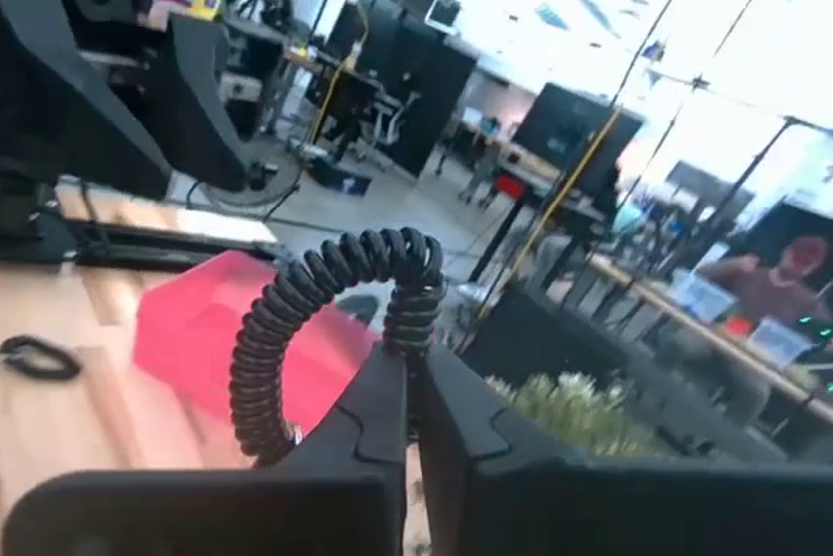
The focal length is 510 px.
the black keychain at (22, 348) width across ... 3 cm
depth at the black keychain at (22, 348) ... 41 cm
